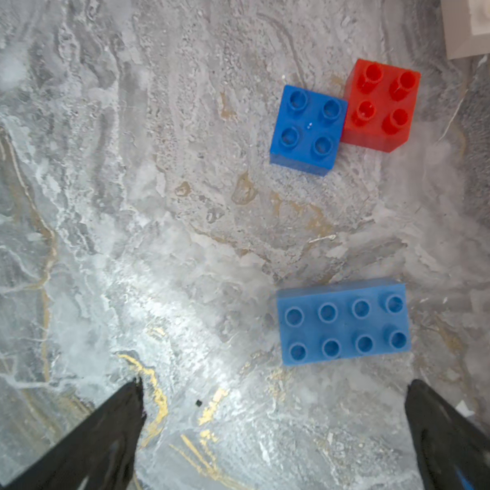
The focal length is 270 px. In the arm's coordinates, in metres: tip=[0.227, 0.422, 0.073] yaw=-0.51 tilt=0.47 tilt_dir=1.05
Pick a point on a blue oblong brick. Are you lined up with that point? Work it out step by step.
Blue oblong brick: at (343, 322)
Where the gripper would land: (277, 340)
Error right in the picture ≈ 0.032 m
Error up in the picture ≈ 0.015 m
Picture right, in the arm's axes = (cos(yaw), sin(yaw)) = (cos(-0.51), sin(-0.51)) = (0.873, -0.488)
Picture up, in the arm's axes = (-sin(yaw), cos(yaw)) = (0.488, 0.873)
Move = error right × picture right + error up × picture up = 0.032 × (0.873, -0.488) + 0.015 × (0.488, 0.873) = (0.035, -0.003) m
Target = tip + move = (0.227, 0.422) + (0.035, -0.003) = (0.262, 0.419) m
Length of the move = √(0.035² + (-0.003)²) = 0.035 m
Lined up (within 0.02 m)? 0.035 ≥ 0.02, so no
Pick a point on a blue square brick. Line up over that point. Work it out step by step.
Blue square brick: at (307, 129)
Where the gripper would land: (277, 340)
Error right in the picture ≈ 0.013 m
Error up in the picture ≈ 0.101 m
Picture right, in the arm's axes = (cos(yaw), sin(yaw)) = (cos(-0.51), sin(-0.51)) = (0.873, -0.488)
Picture up, in the arm's axes = (-sin(yaw), cos(yaw)) = (0.488, 0.873)
Move = error right × picture right + error up × picture up = 0.013 × (0.873, -0.488) + 0.101 × (0.488, 0.873) = (0.061, 0.082) m
Target = tip + move = (0.227, 0.422) + (0.061, 0.082) = (0.288, 0.504) m
Length of the move = √(0.061² + 0.082²) = 0.102 m
Lined up to begin with (within 0.02 m)? 0.102 ≥ 0.02, so no
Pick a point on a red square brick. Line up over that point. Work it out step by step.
Red square brick: at (381, 106)
Where the gripper would land: (277, 340)
Error right in the picture ≈ 0.049 m
Error up in the picture ≈ 0.113 m
Picture right, in the arm's axes = (cos(yaw), sin(yaw)) = (cos(-0.51), sin(-0.51)) = (0.873, -0.488)
Picture up, in the arm's axes = (-sin(yaw), cos(yaw)) = (0.488, 0.873)
Move = error right × picture right + error up × picture up = 0.049 × (0.873, -0.488) + 0.113 × (0.488, 0.873) = (0.098, 0.075) m
Target = tip + move = (0.227, 0.422) + (0.098, 0.075) = (0.325, 0.497) m
Length of the move = √(0.098² + 0.075²) = 0.123 m
Lined up to begin with (within 0.02 m)? 0.123 ≥ 0.02, so no
